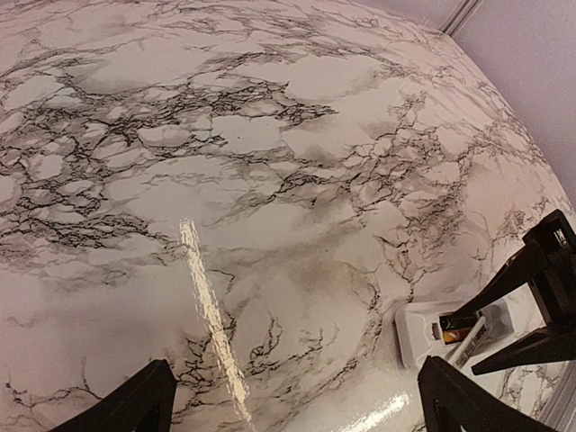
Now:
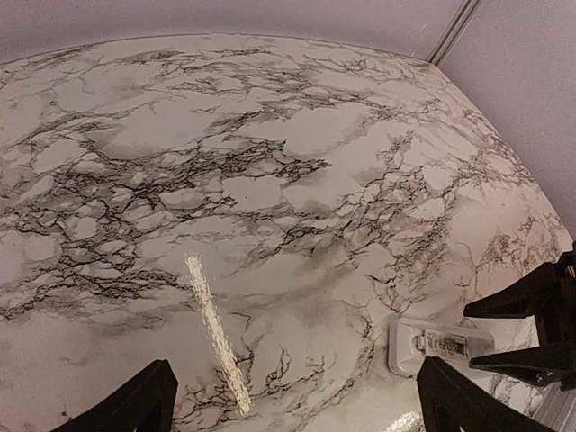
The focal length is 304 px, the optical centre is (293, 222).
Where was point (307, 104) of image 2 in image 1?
[313, 51]
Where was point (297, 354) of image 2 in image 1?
[290, 325]
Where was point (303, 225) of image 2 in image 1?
[304, 173]
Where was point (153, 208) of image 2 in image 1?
[129, 145]
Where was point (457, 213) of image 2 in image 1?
[473, 181]
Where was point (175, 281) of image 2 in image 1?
[146, 228]
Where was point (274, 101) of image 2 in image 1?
[278, 44]
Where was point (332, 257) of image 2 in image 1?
[336, 212]
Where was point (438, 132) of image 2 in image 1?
[453, 97]
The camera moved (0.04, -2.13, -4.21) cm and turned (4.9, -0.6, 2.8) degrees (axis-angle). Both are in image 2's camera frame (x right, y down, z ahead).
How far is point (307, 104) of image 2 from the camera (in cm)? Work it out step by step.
Match in image 1: (313, 51)
Lens distortion: too large to triangulate
Depth by eye: about 38.8 cm
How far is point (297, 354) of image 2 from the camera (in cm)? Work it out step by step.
Match in image 1: (290, 325)
Lens distortion: too large to triangulate
Depth by eye: about 21.4 cm
